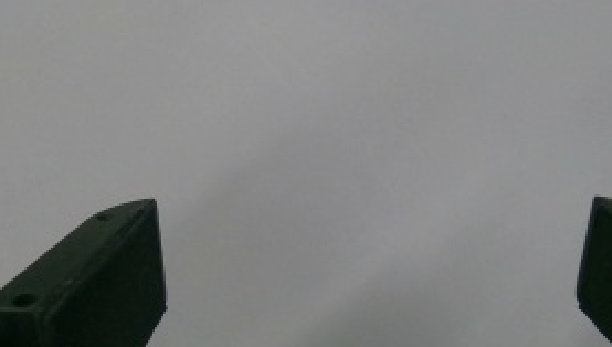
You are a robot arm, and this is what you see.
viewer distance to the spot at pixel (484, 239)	14 cm
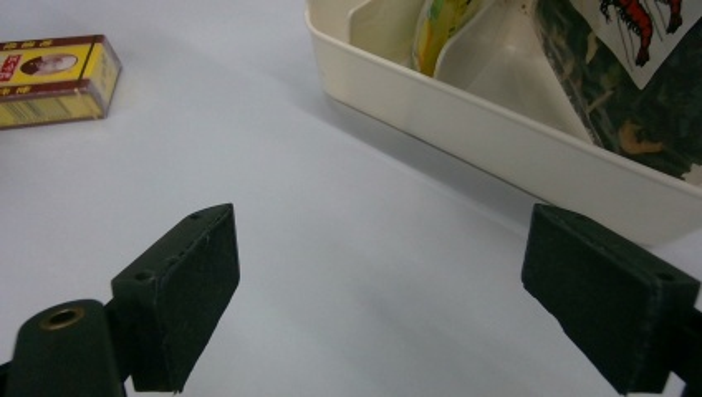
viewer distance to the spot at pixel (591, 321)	7 cm
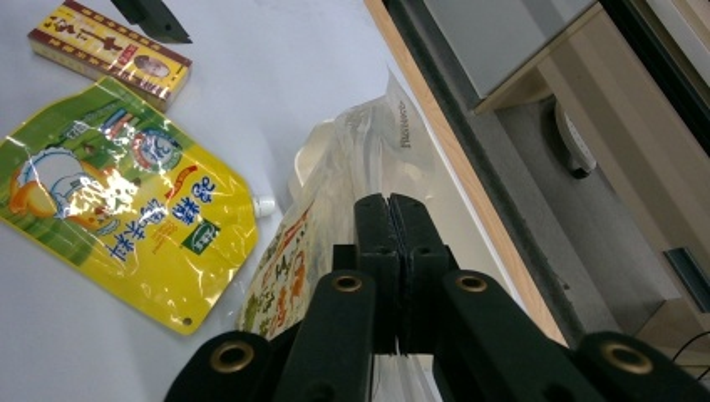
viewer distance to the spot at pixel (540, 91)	169 cm
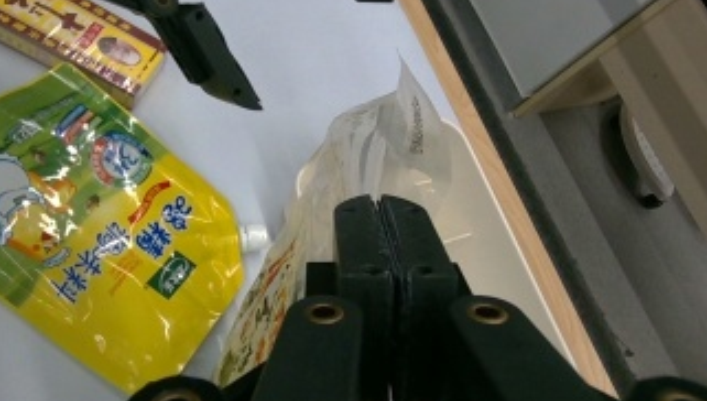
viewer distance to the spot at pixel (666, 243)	173 cm
